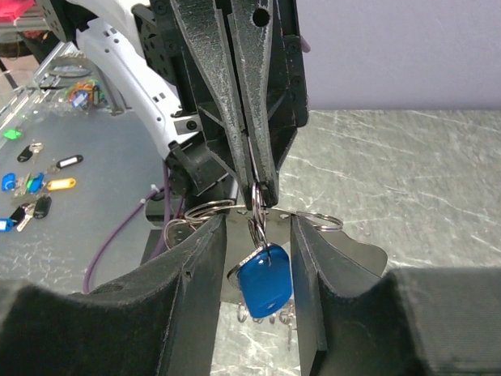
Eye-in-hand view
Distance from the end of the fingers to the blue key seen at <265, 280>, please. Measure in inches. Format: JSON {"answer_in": 1.0}
